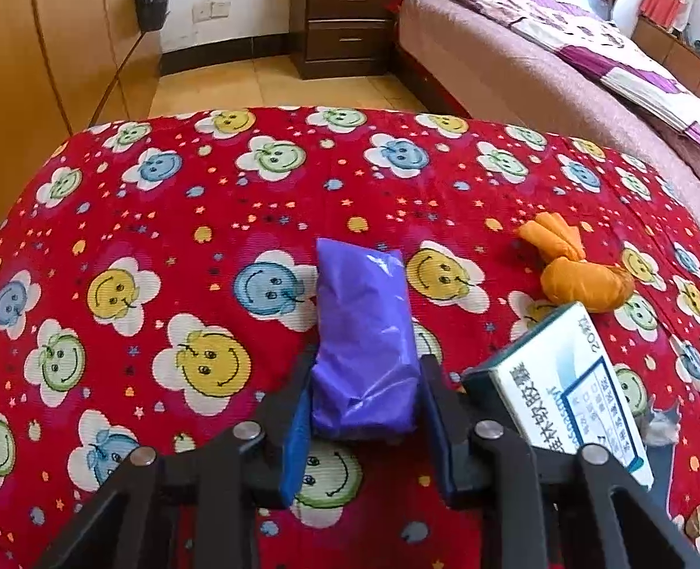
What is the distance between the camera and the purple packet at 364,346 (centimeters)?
10.7

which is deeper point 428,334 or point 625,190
point 625,190

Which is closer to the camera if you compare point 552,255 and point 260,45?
point 552,255

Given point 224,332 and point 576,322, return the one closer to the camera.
point 576,322

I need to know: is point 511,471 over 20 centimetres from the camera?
Nope.

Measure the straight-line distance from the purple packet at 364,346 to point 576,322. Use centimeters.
7.2

